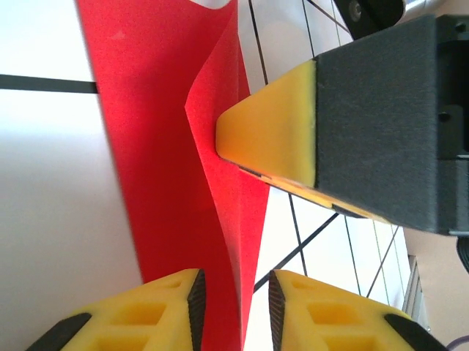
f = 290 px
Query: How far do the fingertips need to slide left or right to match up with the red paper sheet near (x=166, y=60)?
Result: It's 2.9 cm to the left.
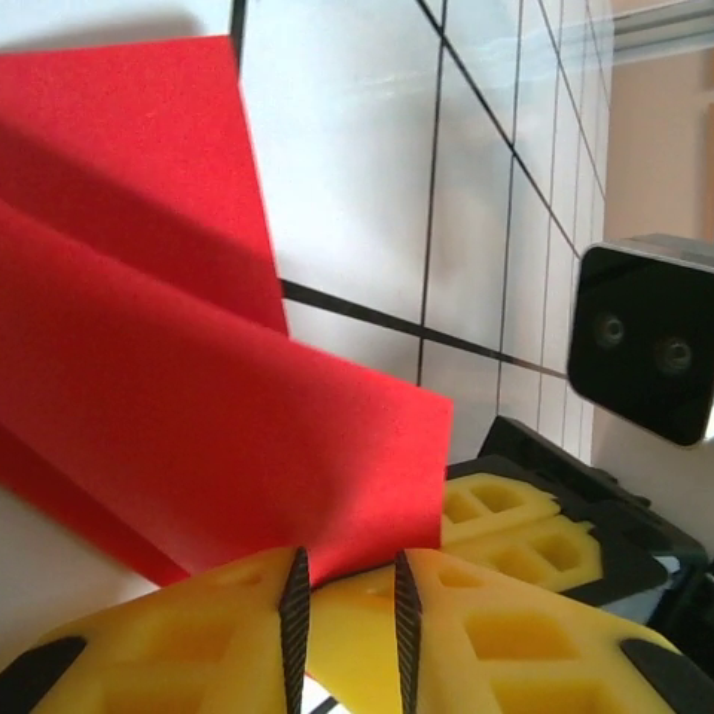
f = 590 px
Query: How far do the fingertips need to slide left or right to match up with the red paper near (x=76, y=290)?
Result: It's 3.6 cm to the left.
